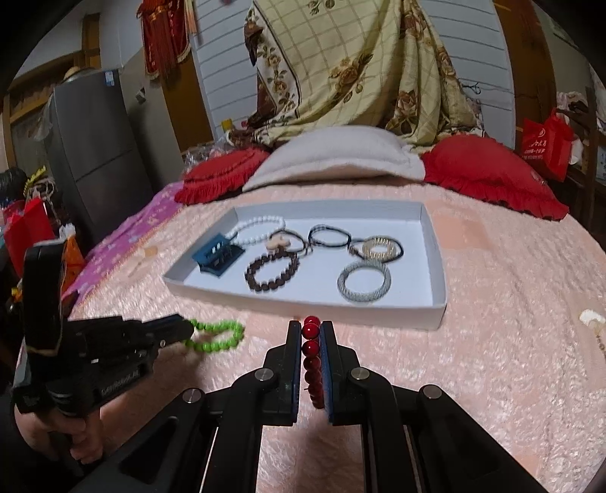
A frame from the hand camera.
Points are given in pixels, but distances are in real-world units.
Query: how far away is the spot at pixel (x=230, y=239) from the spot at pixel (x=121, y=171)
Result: 142.8 cm.
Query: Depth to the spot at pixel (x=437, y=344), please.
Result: 17.2 cm.
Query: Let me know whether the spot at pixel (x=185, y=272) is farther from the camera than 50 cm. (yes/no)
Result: No.
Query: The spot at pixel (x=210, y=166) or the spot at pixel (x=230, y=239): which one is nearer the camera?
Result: The spot at pixel (x=230, y=239).
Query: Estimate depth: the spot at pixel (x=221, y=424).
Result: 5.1 cm.
